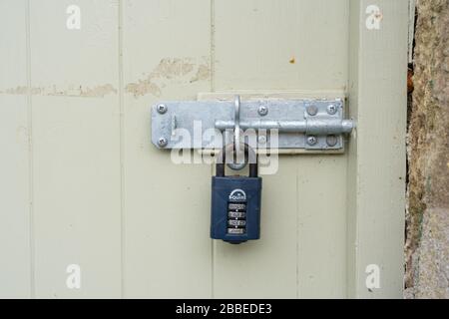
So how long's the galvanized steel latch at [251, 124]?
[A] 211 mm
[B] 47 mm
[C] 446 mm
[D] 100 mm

[A]

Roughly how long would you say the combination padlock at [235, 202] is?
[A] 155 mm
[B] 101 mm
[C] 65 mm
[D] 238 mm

[B]

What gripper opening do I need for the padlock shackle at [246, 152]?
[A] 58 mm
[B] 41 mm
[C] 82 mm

[B]

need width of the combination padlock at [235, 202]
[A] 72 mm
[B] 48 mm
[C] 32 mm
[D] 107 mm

[B]

